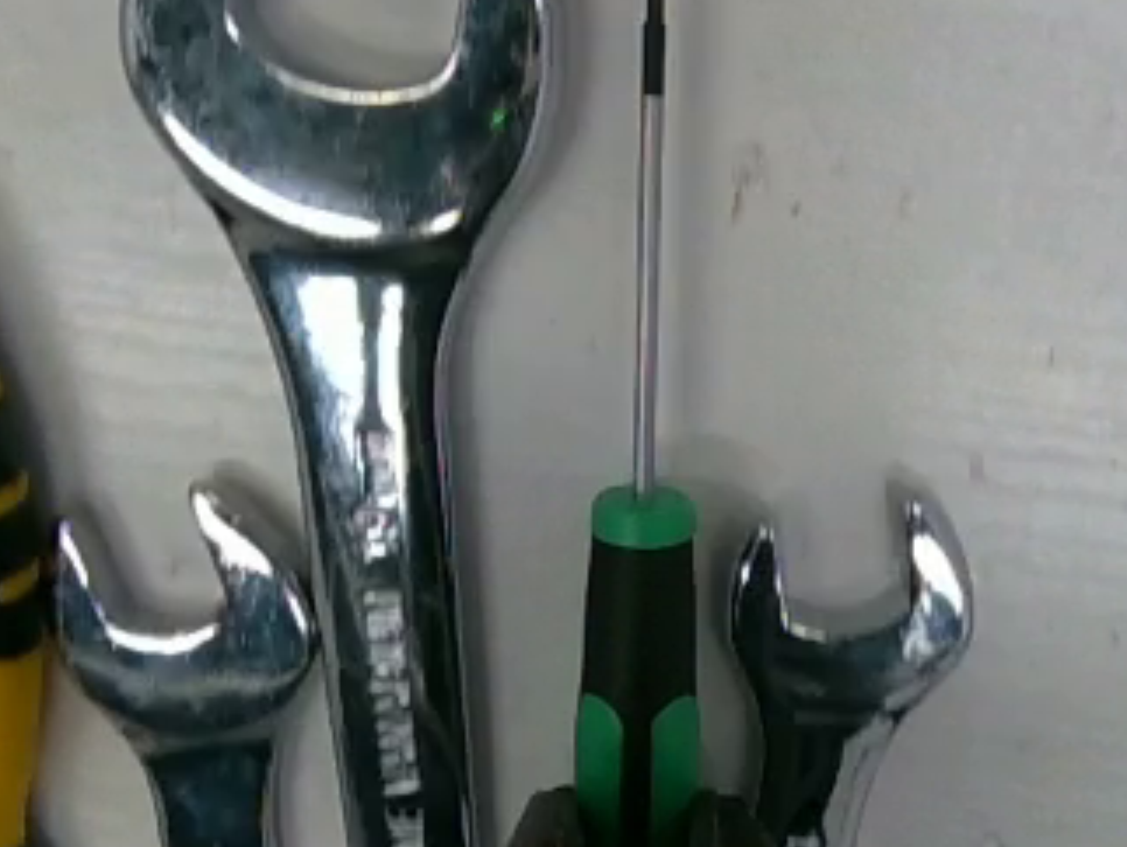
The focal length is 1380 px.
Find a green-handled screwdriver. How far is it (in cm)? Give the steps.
Pixel: (638, 750)
Edge pixels: (586, 603), (694, 603)
Size in the image = 694 - 586 = 108 px
True size ≈ 1.1 cm
Depth = focal length * true size / size in the image = 1380 * 1.1 / 108 = 14.1 cm
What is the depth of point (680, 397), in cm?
13.5
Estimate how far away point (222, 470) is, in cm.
14.2
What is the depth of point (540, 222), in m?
0.129
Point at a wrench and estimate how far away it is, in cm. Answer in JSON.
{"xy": [348, 194], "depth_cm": 12.5}
